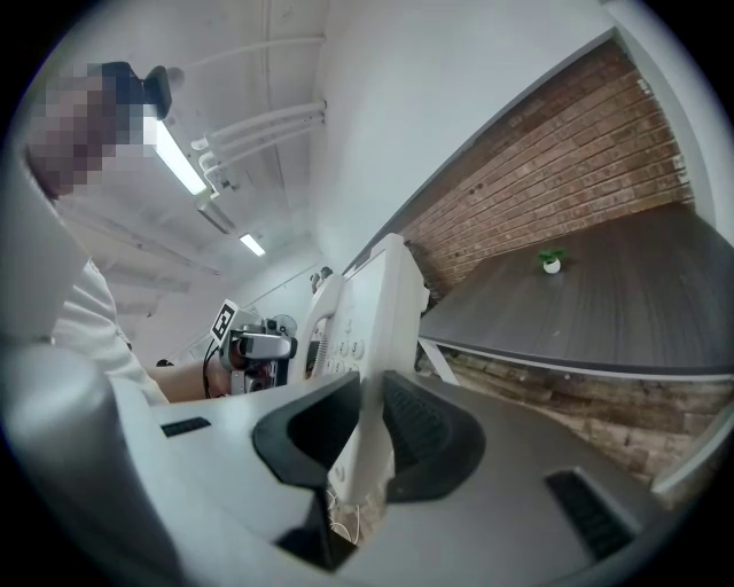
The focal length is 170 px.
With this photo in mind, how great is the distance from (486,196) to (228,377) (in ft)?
4.422

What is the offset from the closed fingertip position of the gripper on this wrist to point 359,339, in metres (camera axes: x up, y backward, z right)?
(0.014, -0.020, -0.002)

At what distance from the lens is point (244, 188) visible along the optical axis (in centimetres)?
170.0

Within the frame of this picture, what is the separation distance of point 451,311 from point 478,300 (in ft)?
0.434

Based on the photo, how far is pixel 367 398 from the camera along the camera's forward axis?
0.106 metres

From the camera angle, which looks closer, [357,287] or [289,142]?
[357,287]

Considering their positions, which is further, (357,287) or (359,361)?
(357,287)

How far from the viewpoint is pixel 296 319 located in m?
4.607

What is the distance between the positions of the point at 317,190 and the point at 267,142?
1370mm

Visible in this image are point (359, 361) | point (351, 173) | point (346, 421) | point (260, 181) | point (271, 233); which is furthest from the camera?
point (271, 233)

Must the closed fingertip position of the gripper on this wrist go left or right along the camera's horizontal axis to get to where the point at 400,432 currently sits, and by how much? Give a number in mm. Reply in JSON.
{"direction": "right", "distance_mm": 24}

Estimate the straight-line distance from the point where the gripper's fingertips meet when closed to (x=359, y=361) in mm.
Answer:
12

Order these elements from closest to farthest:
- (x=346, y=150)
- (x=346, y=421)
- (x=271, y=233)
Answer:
1. (x=346, y=421)
2. (x=346, y=150)
3. (x=271, y=233)

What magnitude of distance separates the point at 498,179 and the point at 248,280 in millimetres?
5497

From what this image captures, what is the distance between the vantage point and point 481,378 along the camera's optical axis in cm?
108.5

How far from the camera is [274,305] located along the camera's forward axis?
448.2 cm

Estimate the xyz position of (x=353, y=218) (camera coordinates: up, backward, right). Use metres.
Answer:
(0.918, -2.173, -0.239)

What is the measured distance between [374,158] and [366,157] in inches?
4.49

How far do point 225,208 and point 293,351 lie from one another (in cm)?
265.4

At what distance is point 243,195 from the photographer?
1789mm

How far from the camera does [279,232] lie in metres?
3.817

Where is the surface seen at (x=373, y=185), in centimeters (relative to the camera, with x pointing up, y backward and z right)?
(97.0, -148.7, 1.2)

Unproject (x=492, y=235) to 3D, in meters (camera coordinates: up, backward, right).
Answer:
(0.348, -0.985, 0.797)

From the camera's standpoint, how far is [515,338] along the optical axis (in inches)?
14.78

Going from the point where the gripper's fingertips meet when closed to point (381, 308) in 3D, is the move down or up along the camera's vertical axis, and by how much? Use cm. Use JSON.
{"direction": "up", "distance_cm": 3.8}

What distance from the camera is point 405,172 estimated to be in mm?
1117

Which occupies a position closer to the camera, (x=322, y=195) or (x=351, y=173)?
(x=351, y=173)
